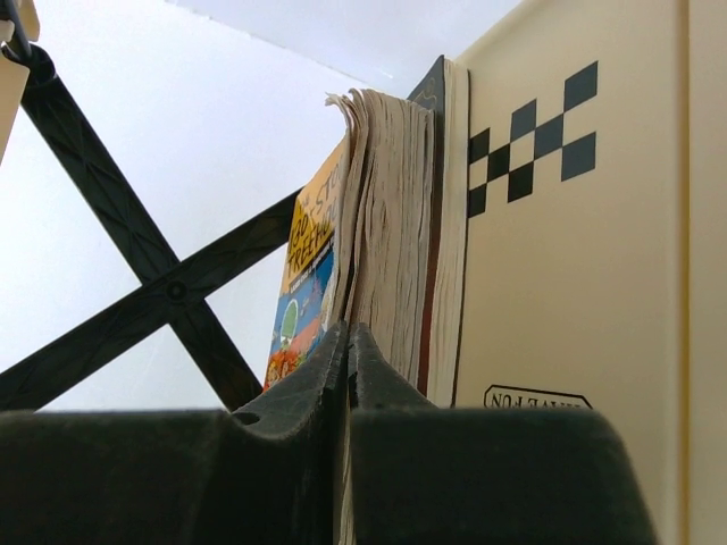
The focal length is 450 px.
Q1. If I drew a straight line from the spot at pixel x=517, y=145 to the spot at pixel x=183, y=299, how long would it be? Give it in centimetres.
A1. roughly 21.1 cm

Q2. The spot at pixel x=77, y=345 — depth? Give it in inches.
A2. 9.7 in or so.

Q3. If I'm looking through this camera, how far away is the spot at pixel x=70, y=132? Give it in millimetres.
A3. Approximately 264 mm.

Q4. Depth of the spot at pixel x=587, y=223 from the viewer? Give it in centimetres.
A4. That's 12.6 cm.

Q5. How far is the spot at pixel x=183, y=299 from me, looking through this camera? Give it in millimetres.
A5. 273 mm or so.

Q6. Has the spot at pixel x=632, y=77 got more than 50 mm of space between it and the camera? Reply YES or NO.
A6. YES.

